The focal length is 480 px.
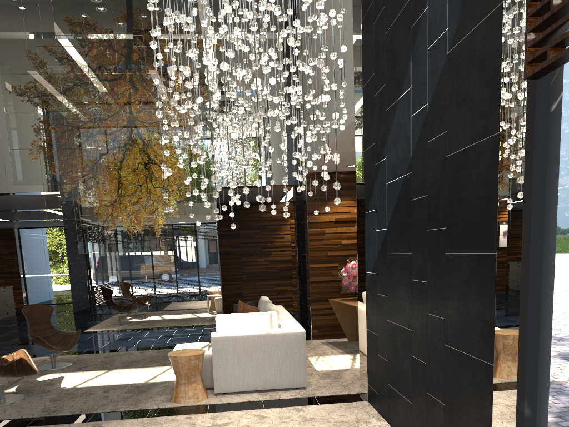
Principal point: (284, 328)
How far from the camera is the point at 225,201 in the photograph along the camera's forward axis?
11564 mm

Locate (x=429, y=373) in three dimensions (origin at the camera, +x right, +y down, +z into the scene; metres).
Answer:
(0.98, 0.30, 3.23)

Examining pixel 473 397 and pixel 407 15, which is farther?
pixel 407 15

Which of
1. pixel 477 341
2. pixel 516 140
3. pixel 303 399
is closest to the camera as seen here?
pixel 516 140

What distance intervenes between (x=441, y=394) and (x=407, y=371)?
24.2 inches

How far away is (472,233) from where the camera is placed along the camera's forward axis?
8.36ft

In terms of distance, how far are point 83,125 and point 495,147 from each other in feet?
24.3

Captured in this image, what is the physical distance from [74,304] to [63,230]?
9.80m

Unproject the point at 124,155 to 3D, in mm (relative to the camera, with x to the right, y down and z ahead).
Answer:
(-2652, -2865, 7927)

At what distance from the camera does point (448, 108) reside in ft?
8.97

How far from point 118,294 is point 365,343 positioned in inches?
234

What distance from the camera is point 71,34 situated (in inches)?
298

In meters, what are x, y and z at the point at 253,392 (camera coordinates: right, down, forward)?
(-0.34, 0.71, 5.30)

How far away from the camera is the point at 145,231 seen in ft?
26.7

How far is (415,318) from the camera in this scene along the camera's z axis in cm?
341

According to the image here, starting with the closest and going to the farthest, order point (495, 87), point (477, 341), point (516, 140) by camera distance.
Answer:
point (516, 140)
point (495, 87)
point (477, 341)

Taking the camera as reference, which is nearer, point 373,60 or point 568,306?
point 568,306

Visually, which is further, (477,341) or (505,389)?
(477,341)

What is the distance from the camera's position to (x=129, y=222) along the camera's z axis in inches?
319

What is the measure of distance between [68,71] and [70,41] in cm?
44

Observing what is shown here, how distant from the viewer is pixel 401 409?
3839 mm

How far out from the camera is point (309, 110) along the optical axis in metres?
7.13

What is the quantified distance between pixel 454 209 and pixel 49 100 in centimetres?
747
